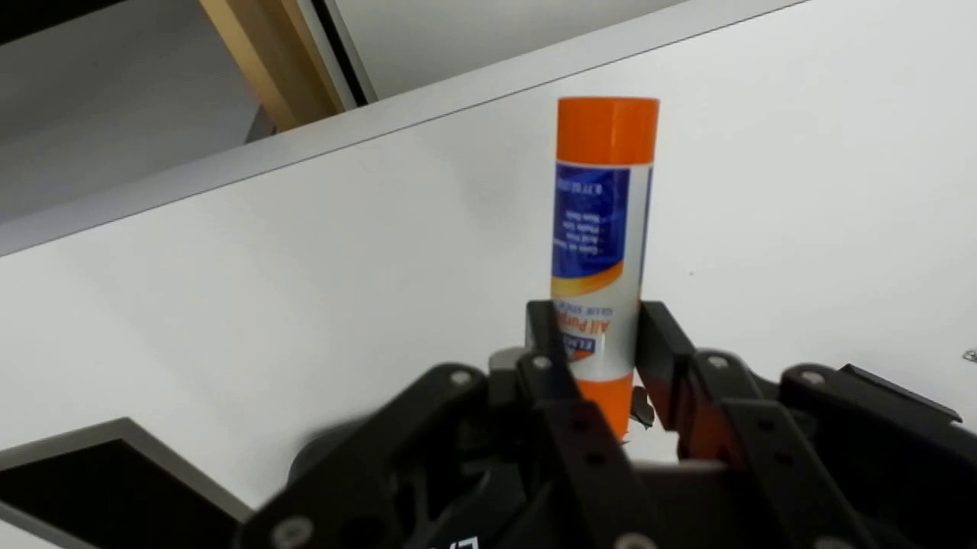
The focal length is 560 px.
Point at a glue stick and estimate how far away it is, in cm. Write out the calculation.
Pixel: (591, 220)
Edge pixels: (551, 266), (643, 270)
Size in the image = sqrt((643 - 551)**2 + (270 - 266)**2) = 92 px
Real size ~ 2.5 cm
Distance = focal length * real size / size in the image = 560 * 2.5 / 92 = 15.2 cm
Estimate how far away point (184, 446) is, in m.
0.402
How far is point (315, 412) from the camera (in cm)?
39.0
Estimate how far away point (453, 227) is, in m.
0.298
